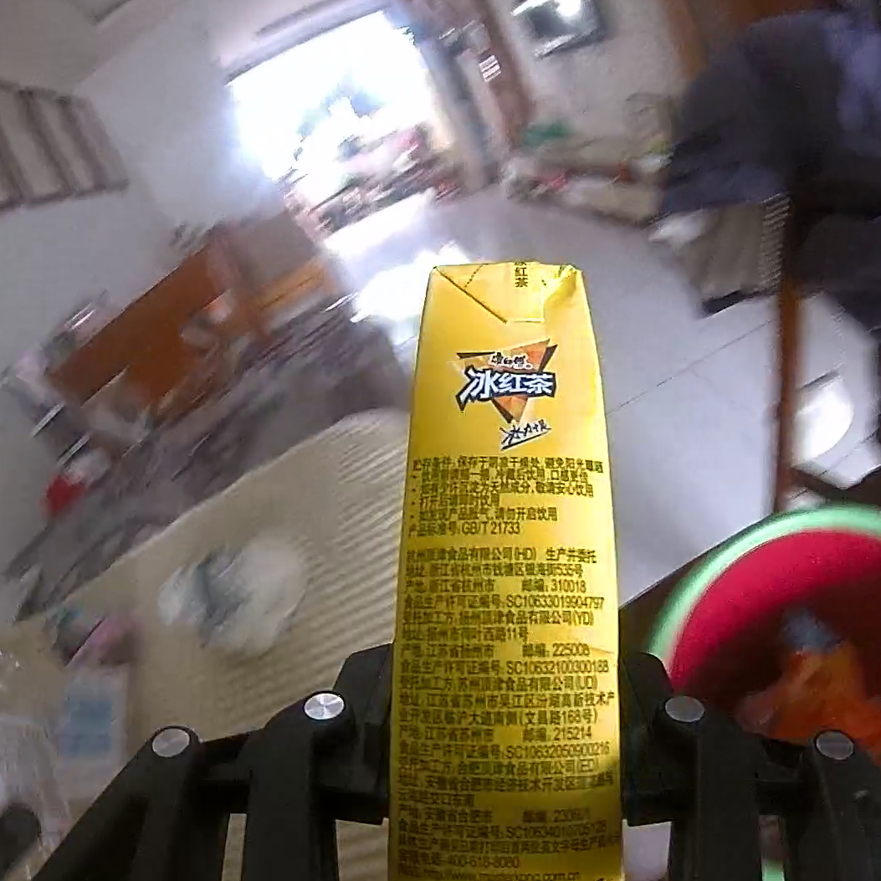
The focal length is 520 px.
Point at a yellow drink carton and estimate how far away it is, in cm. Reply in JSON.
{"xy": [509, 591], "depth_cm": 7.7}
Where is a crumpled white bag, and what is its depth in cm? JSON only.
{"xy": [241, 591], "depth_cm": 29.2}
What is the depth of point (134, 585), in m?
0.40
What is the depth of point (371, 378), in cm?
49.1
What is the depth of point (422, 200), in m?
4.58
